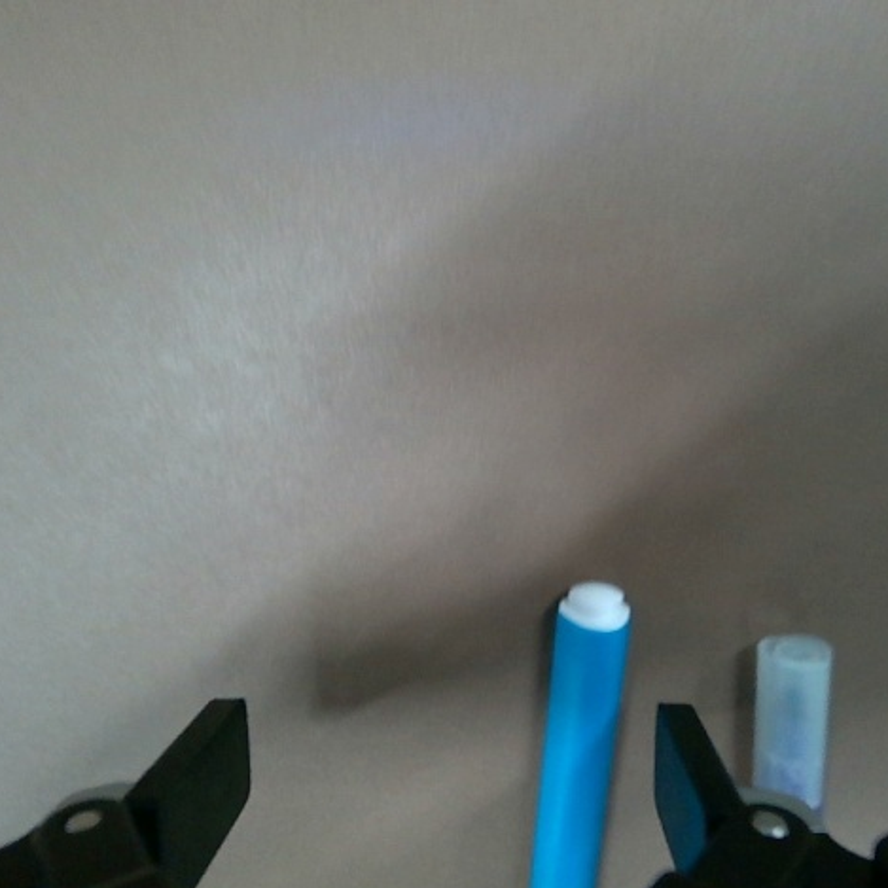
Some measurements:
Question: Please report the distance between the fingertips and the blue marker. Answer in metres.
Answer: 0.03 m

